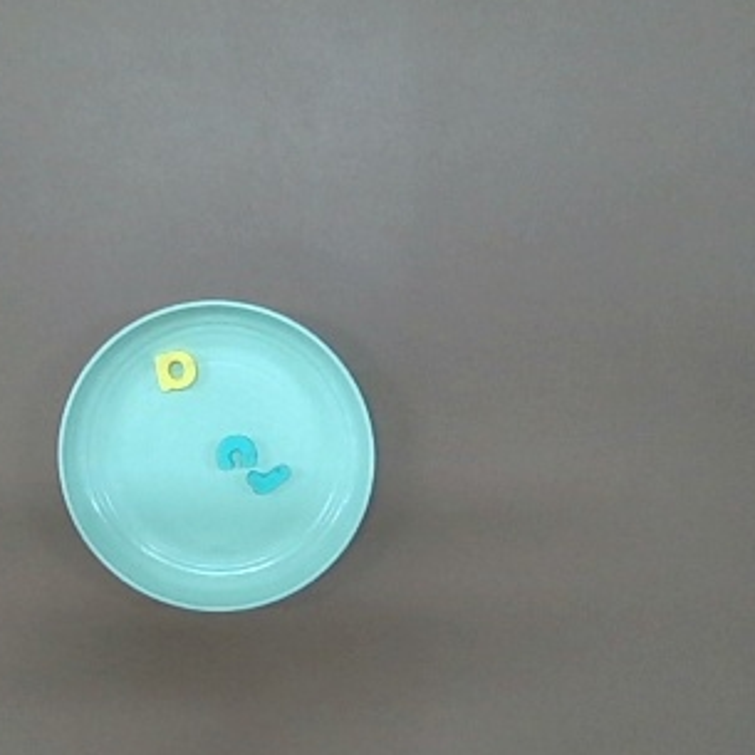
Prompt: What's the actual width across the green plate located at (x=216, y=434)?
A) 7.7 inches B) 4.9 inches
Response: A

